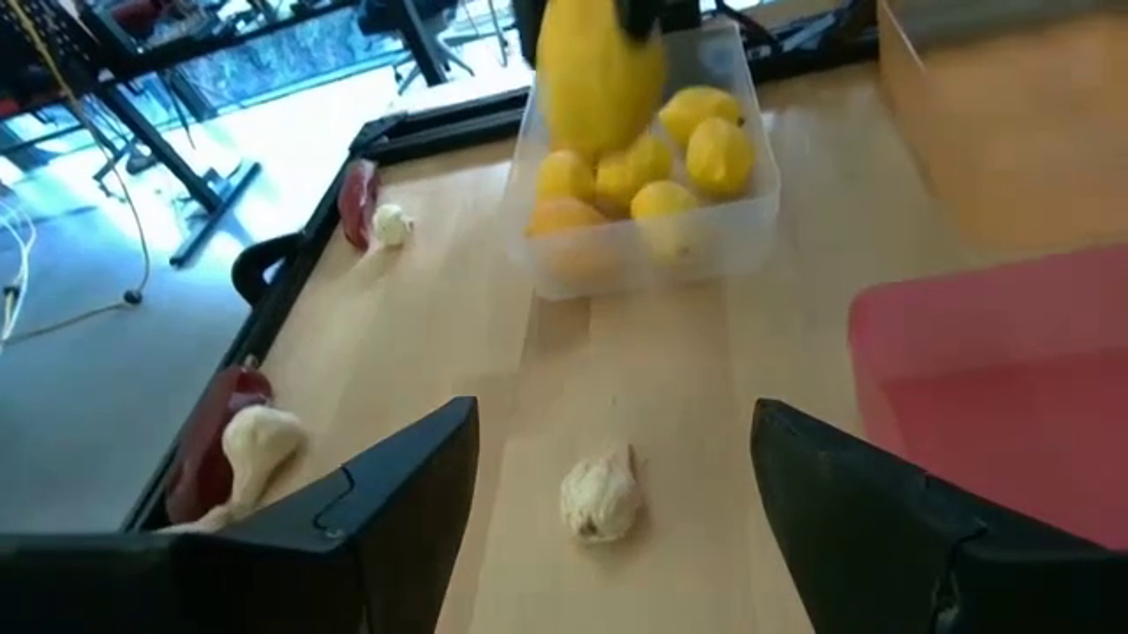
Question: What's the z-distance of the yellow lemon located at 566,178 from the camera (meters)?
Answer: 0.448 meters or so.

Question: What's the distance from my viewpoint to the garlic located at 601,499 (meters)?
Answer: Approximately 0.273 meters.

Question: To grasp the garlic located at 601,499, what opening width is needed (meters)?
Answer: 0.038 meters wide.

